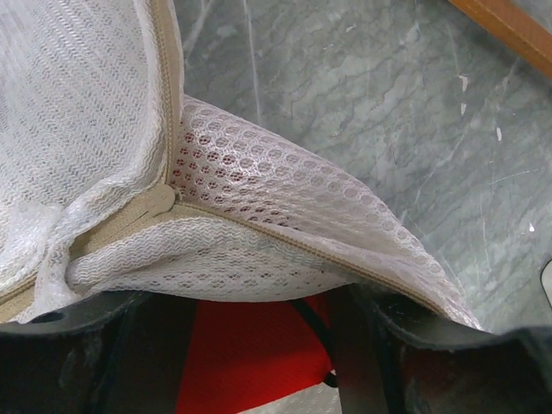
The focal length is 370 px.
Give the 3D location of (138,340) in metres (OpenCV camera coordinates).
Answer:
(-0.031, 0.030, 0.084)

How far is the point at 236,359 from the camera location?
144 millimetres

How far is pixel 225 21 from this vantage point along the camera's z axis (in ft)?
0.576

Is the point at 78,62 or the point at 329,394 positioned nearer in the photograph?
the point at 78,62

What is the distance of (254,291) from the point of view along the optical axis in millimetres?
103

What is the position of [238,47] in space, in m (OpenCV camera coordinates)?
(-0.018, -0.076, 0.178)

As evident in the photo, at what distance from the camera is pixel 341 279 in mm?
106

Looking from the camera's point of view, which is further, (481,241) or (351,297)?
(481,241)

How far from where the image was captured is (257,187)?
0.110 m

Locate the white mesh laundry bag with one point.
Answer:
(275, 194)

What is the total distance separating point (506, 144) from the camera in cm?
23.2

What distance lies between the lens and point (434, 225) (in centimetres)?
21.7

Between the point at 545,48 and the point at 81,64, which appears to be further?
the point at 545,48

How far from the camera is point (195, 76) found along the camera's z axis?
172mm

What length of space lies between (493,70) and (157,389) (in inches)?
9.75

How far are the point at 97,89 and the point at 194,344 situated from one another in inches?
3.81

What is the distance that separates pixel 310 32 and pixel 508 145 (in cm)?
14.5

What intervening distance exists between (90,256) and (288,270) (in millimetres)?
53
